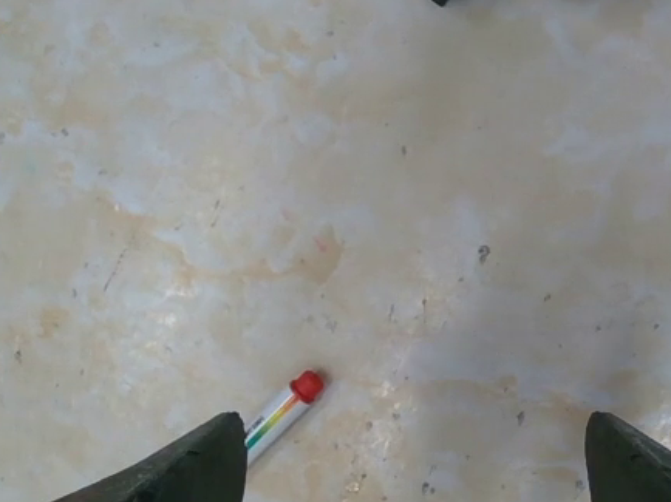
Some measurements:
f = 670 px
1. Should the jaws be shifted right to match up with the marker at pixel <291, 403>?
no
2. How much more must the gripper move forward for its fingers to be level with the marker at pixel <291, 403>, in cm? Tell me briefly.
The axial distance from the jaws to the marker at pixel <291, 403> is 5.1 centimetres.
